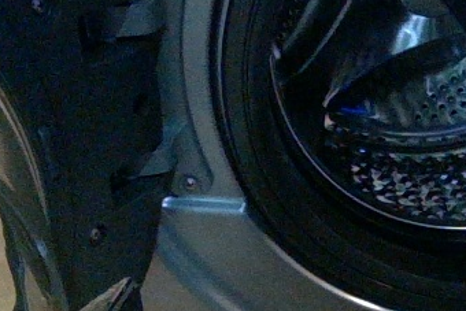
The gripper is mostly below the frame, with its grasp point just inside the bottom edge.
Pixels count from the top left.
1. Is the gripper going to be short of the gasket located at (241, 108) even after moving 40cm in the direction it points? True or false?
False
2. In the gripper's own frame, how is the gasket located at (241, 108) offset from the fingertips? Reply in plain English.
The hand-frame displacement from the fingertips to the gasket located at (241, 108) is 5.0cm left, 5.4cm down and 24.0cm forward.
